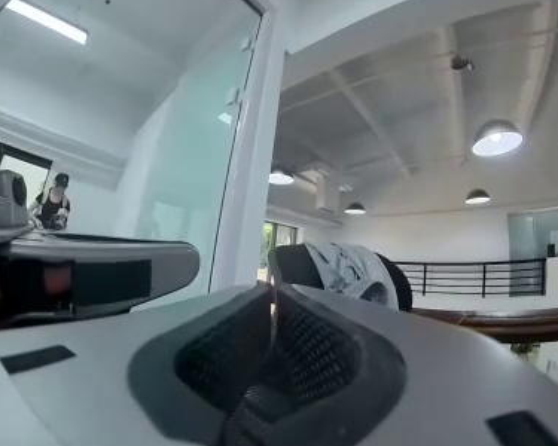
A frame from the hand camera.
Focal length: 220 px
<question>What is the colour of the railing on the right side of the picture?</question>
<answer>The railing is black.</answer>
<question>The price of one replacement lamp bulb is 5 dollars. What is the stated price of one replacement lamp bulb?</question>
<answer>The stated price is 5 dollars.</answer>
<question>How big is the depth gap between point (444, 305) and point (345, 119)? Round it. Use a full sentence.</question>
<answer>The distance from the camera to point (444, 305) exceeds that to point (345, 119) by 4 ft.</answer>
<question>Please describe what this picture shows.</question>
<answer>The picture shows a bright indoor space seen from a low viewpoint behind grey and black equipment, with a frosted glass panel, a person in dark clothing at the left, a pale garment draped over a dark rounded object, dome-shaped ceiling lamps and a railing in the background.</answer>
<question>Report the depth value at the point @ (354, 269). Round it. Use a full sentence.</question>
<answer>Seen from the camera, the point @ (354, 269) lies at a depth of 1 ft.</answer>
